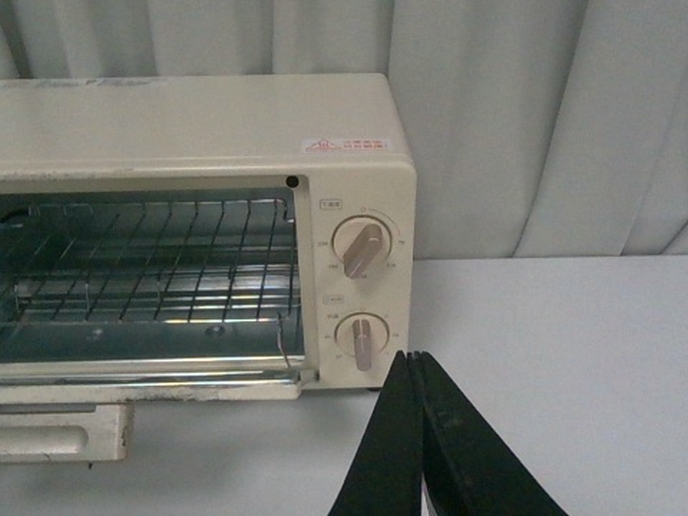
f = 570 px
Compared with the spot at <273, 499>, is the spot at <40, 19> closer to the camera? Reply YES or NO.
NO.
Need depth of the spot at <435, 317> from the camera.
Around 536 mm.
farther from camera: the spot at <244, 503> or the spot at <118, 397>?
The spot at <244, 503>.
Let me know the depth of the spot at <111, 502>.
Around 377 mm.
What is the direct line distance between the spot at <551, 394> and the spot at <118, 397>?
Around 330 mm.
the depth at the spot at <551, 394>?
Around 455 mm.
